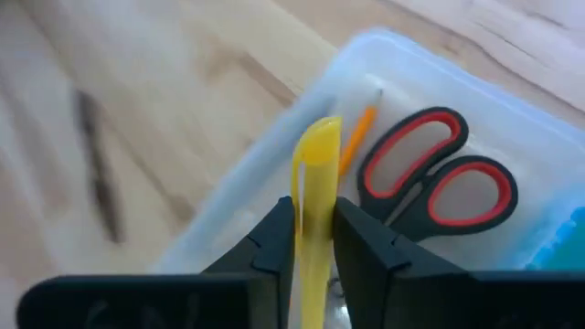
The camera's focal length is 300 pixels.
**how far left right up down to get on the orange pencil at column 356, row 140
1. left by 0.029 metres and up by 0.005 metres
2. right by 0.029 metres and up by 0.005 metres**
2

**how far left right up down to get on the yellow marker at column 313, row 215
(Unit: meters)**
left by 0.003 metres and up by 0.004 metres

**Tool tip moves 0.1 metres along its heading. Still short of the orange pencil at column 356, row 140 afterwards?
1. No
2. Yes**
1

